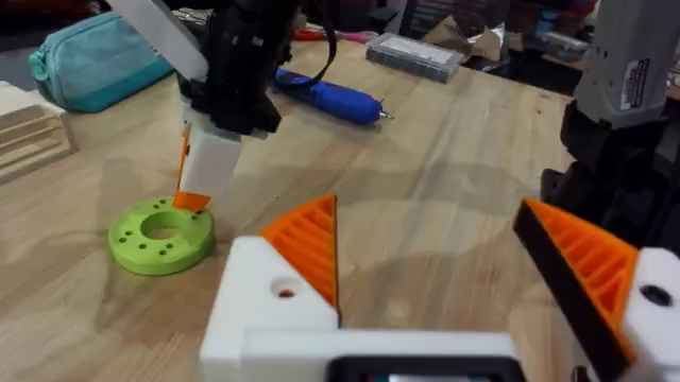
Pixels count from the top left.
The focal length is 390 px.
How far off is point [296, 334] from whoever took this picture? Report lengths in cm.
10.4
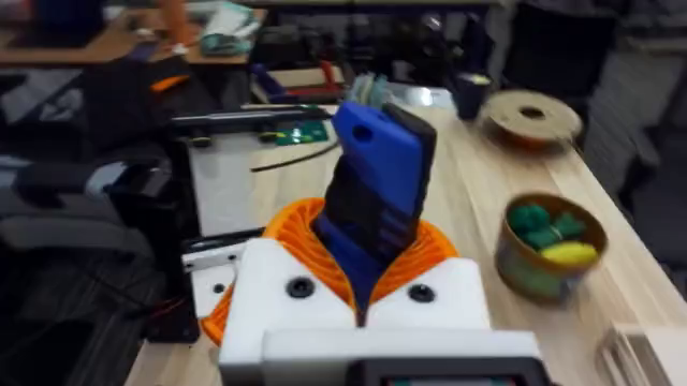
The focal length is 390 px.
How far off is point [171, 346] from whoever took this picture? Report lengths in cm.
52.1
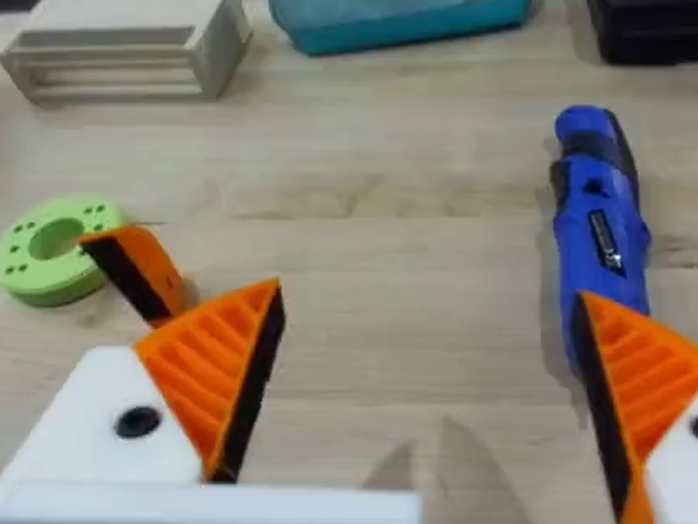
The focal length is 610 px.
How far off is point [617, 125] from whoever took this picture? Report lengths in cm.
39.6
